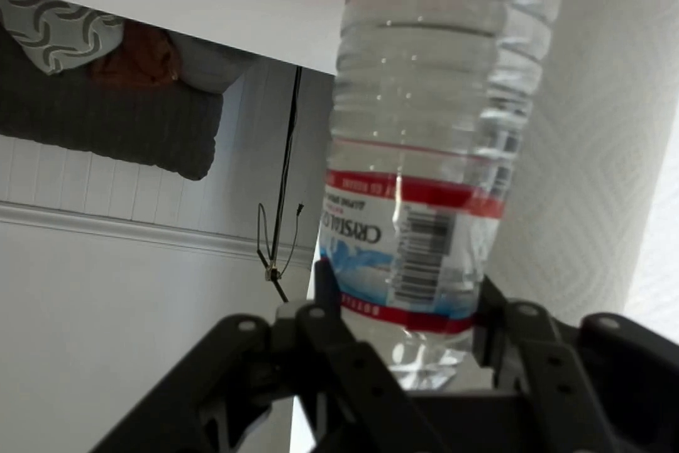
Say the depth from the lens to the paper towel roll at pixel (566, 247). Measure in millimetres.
199 millimetres
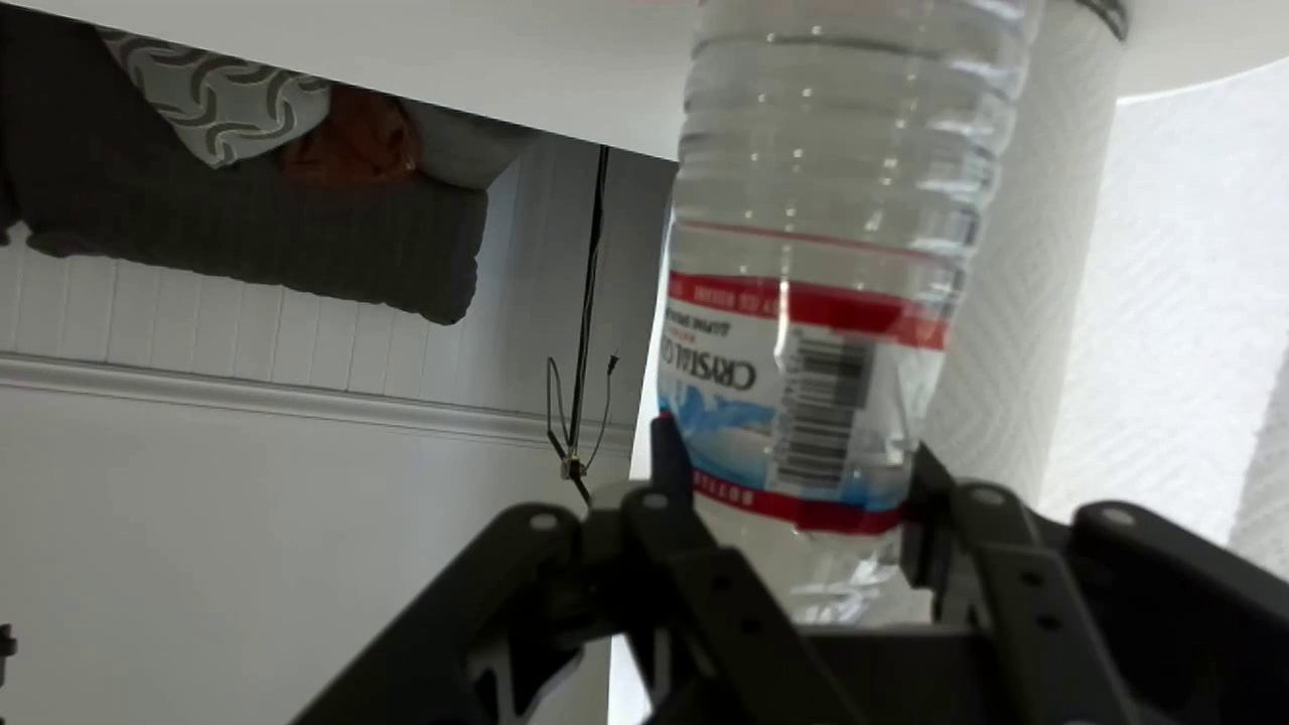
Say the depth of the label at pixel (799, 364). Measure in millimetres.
126 millimetres
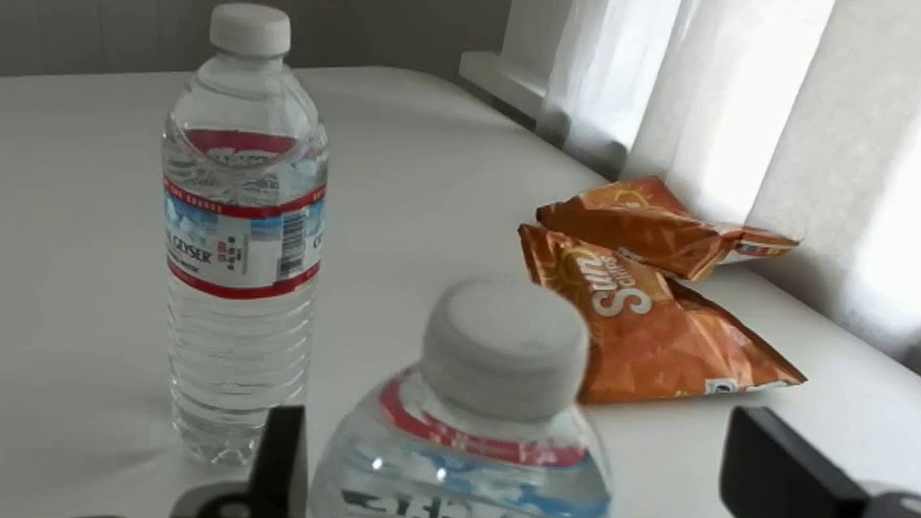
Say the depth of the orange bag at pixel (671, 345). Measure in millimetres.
438 millimetres
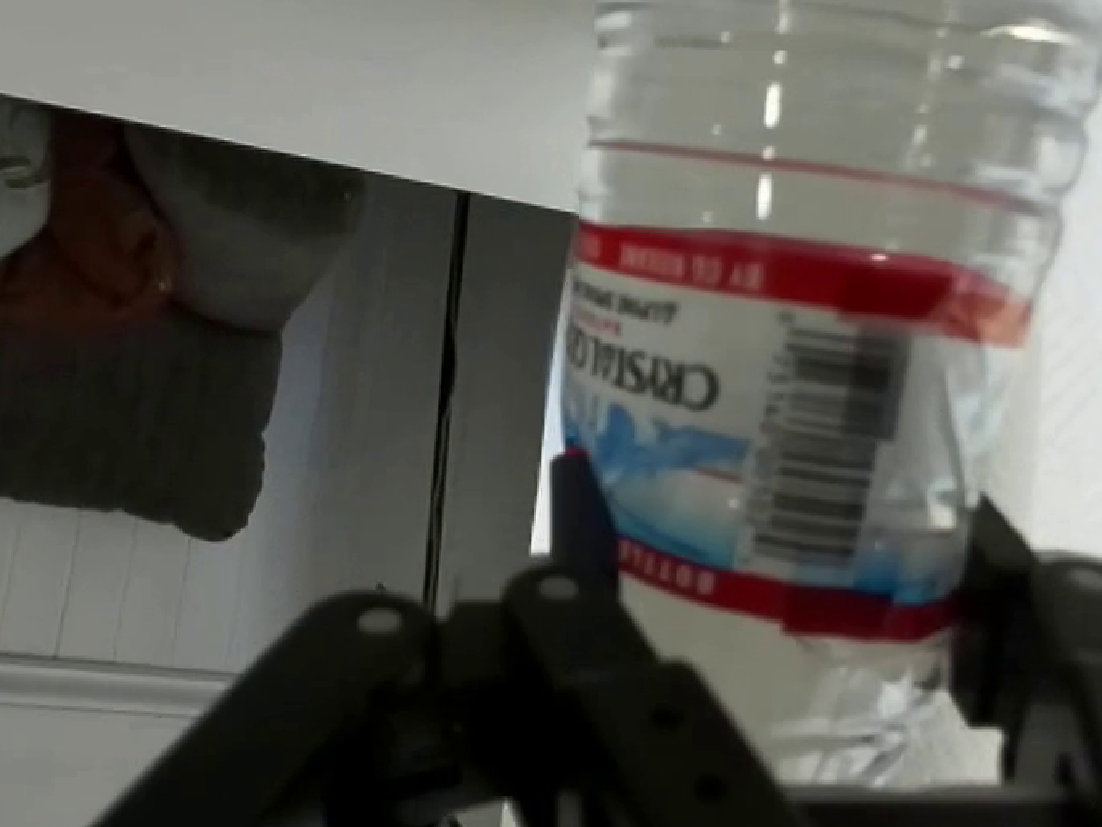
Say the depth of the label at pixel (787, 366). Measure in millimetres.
126 millimetres
